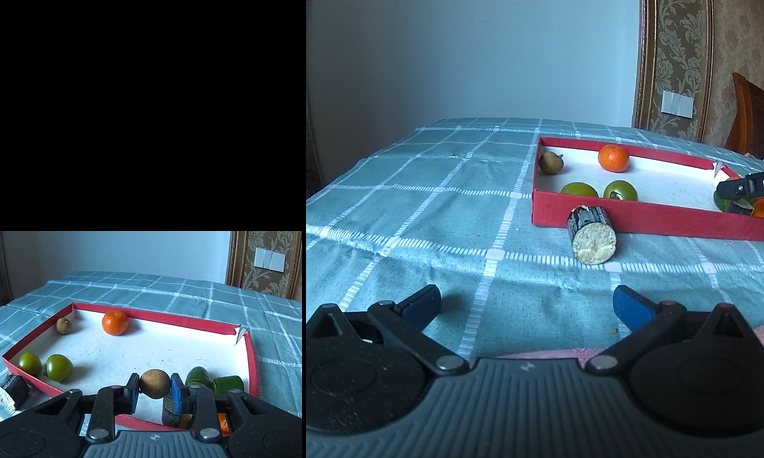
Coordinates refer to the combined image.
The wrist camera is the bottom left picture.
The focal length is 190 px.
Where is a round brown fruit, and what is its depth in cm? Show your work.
Position in the image: (155, 383)
Opposite edges: (155, 369), (155, 399)
Apparent span = 399 - 369 = 30 px
True span ≈ 2.1 cm
Distance = focal length × true span / apparent span = 190 × 2.1 / 30 = 13.3 cm
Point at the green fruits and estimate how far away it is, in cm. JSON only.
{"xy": [58, 367], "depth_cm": 20.3}
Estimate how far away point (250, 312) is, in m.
0.415
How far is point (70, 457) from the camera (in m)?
0.042
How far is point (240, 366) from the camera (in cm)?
24.3
